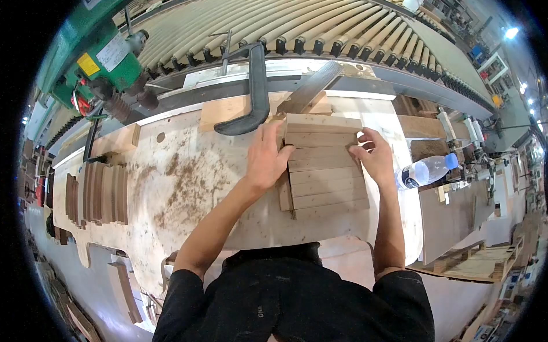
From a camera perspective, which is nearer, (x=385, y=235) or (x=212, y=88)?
(x=385, y=235)

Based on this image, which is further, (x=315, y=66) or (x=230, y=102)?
(x=315, y=66)

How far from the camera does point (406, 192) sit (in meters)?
0.425

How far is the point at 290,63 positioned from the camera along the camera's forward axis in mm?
577

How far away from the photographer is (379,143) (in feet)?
1.064

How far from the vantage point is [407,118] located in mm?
770

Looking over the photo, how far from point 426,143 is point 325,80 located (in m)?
1.106

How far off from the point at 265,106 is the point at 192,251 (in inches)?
14.37

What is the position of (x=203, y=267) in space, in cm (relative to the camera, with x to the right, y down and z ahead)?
(-15.1, 19.7, 30.9)

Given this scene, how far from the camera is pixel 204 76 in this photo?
1.841 feet

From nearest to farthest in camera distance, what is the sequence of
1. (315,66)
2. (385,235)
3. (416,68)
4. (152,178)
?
(385,235) → (152,178) → (315,66) → (416,68)

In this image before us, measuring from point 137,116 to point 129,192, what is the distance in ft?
0.881

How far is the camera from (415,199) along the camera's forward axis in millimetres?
420

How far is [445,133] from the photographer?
75.6 centimetres

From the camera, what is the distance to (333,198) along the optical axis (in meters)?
0.364

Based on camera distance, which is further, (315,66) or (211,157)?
(315,66)

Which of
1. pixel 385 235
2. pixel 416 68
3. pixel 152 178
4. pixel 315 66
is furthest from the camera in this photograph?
pixel 416 68

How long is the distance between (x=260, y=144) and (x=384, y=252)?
36.1cm

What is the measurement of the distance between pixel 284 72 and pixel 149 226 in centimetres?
61.5

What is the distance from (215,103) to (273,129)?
23.8 cm

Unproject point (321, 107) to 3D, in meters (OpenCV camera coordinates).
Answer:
(0.129, -0.176, 0.455)

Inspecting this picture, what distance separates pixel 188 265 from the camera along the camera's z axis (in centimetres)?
28.4

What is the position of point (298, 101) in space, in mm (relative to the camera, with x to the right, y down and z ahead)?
(61, -184, 442)
